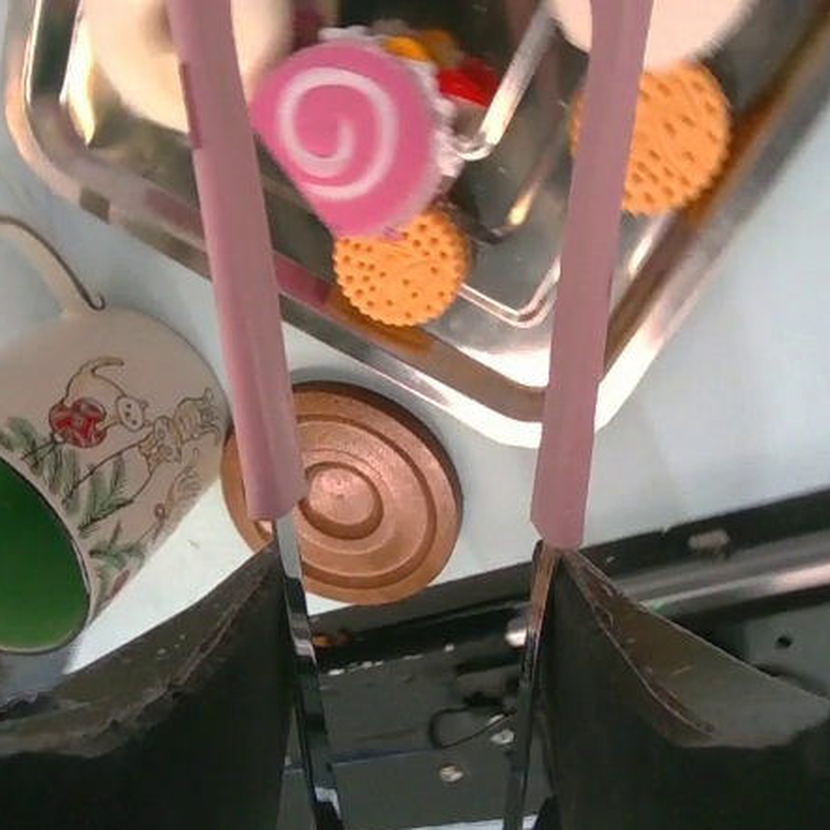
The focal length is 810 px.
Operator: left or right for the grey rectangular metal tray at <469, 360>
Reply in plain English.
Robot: Confirmed: right.
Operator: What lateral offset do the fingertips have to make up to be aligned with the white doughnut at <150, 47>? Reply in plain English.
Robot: Roughly 8.5 cm to the left.
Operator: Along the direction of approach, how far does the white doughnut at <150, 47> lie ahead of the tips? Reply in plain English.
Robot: 18.1 cm forward.
